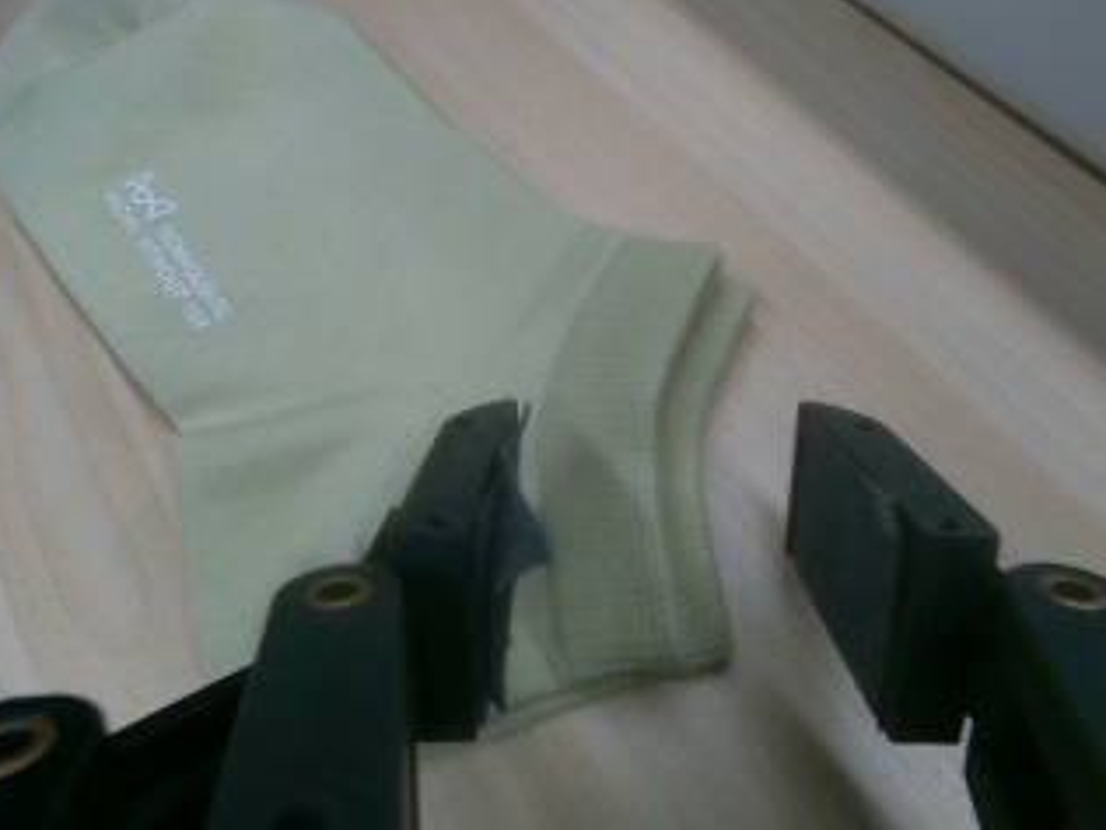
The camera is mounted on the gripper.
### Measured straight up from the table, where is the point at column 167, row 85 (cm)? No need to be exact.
It's 0 cm up.

